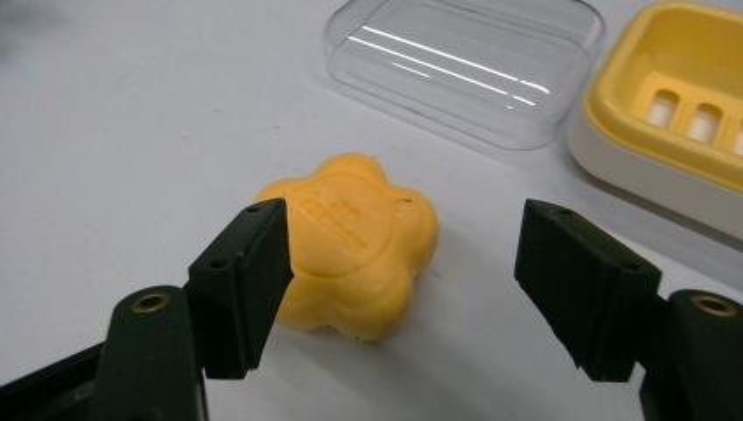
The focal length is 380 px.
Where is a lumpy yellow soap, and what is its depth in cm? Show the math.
Position in the image: (361, 220)
Edges: (337, 157), (369, 339)
Apparent span = √((369 - 337)² + (339 - 157)²) = 185 px
Real span ≈ 6.2 cm
Depth = focal length × real span / apparent span = 380 × 6.2 / 185 = 12.7 cm
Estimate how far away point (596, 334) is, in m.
0.071
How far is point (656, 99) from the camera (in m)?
0.176
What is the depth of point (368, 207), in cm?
12.1
